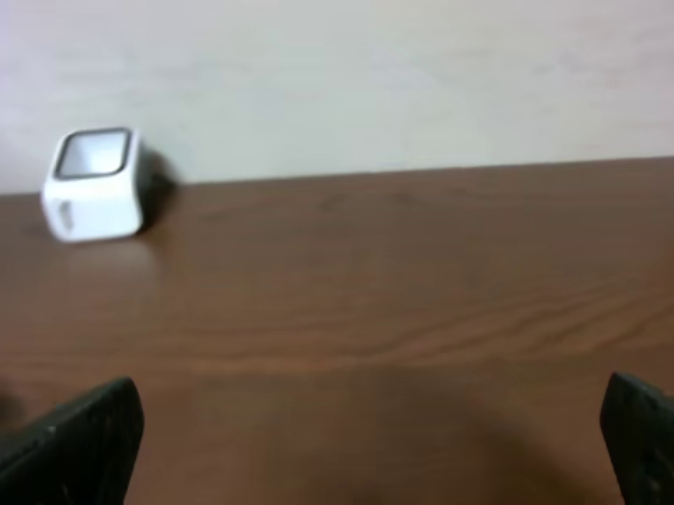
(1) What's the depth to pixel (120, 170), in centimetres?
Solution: 47.4
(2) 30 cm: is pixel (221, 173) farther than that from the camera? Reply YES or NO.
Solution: YES
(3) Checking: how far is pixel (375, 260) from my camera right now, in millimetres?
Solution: 425
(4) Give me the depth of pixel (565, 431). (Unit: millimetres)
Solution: 256
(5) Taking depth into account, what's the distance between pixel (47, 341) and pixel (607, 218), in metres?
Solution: 0.528
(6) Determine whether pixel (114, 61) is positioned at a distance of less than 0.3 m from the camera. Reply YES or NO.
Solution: NO
